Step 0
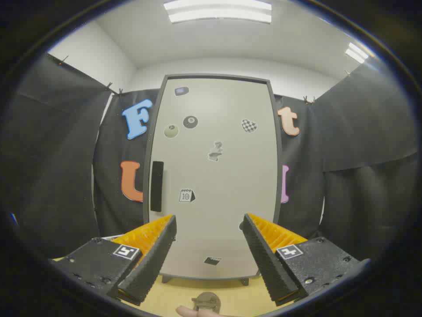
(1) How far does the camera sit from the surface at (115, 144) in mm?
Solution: about 993 mm
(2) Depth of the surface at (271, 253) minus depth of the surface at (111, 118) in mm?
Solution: about -955 mm
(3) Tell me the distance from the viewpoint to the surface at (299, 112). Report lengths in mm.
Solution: about 960 mm
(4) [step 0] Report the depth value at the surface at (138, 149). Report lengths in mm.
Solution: about 999 mm
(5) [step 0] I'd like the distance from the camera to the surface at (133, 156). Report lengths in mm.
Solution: about 985 mm
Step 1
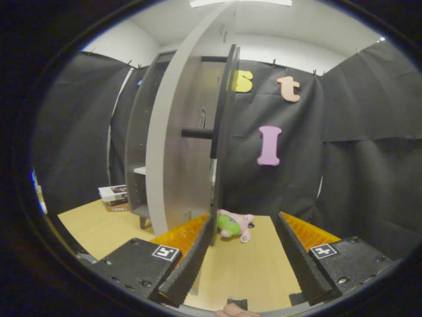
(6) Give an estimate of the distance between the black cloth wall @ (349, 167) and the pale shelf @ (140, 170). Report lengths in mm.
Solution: about 1046 mm
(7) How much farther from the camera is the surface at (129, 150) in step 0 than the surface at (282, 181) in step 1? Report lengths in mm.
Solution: 158 mm
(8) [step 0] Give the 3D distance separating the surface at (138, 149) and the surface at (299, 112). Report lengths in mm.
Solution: about 1360 mm
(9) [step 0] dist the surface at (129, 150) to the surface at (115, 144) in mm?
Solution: about 170 mm
